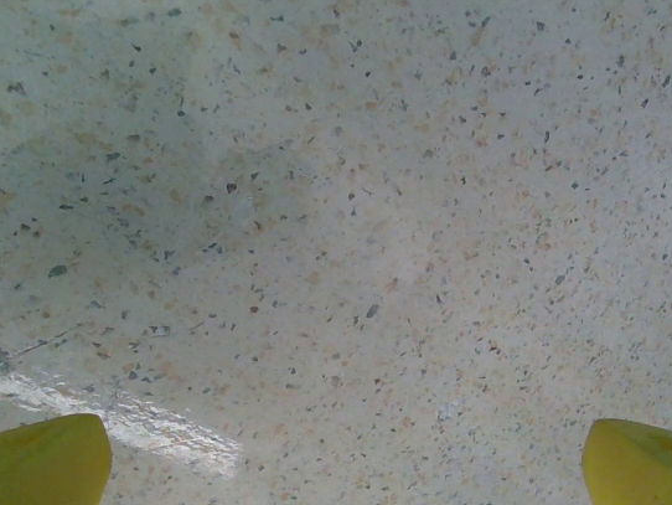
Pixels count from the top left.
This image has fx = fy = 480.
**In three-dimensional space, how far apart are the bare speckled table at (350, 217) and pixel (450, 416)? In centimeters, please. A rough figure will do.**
roughly 10 centimeters

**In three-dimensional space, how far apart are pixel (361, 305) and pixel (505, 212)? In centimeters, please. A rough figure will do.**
roughly 6 centimeters

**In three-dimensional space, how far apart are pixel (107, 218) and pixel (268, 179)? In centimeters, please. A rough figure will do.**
roughly 4 centimeters

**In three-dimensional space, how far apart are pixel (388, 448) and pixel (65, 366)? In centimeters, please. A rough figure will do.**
roughly 12 centimeters

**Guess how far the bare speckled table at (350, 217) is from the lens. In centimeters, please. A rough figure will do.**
roughly 15 centimeters

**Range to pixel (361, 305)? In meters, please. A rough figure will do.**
roughly 0.16 meters

